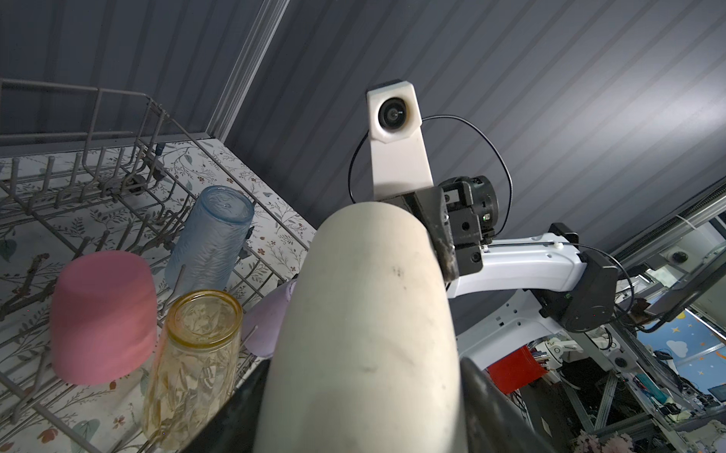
Any idea how far the amber cup at (196, 366) is from the pink cup at (102, 314)? No need to be exact. Don't use digits.

nine centimetres

From the camera, how far is the grey-blue cup at (211, 239)? No need to be exact. Don't use digits.

thirty-two centimetres

Would you say point (337, 97) or the pink cup at (102, 314) is farther from the camera?

point (337, 97)

Which object, point (444, 110) or the amber cup at (196, 366), has more distance to the camera?

point (444, 110)

distance camera point (82, 420)
No need to be exact. Don't use digits.

twenty-six centimetres

